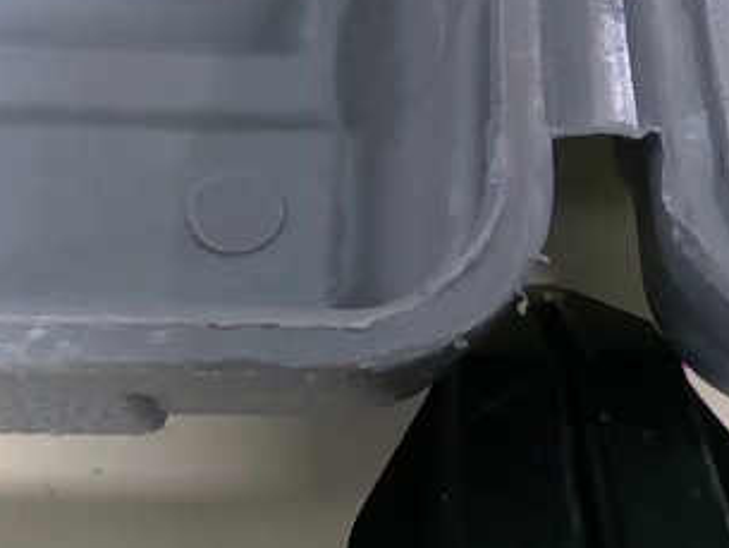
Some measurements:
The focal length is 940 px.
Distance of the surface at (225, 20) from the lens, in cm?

Roughly 10.2 cm.

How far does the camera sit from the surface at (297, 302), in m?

Maybe 0.087 m.

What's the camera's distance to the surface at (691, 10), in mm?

Its depth is about 75 mm.

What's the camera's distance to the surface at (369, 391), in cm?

7.0 cm.

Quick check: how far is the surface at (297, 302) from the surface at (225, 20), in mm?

roughly 34 mm

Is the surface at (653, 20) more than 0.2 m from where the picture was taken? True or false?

False.

